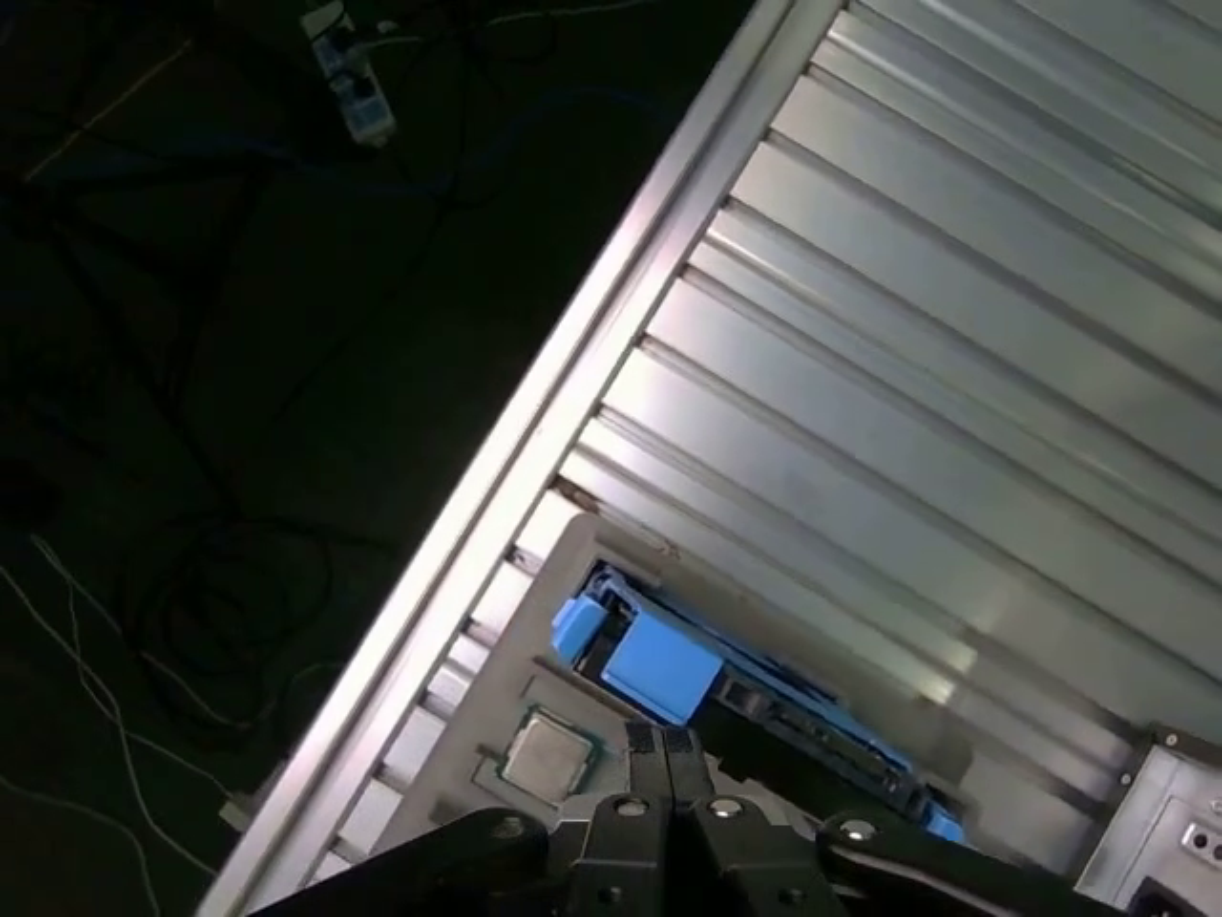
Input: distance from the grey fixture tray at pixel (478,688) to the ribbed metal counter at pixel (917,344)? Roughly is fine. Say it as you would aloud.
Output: Twenty-six centimetres
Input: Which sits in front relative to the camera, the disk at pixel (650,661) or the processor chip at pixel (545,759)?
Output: The disk
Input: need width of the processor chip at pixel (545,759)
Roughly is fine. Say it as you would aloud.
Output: Three centimetres
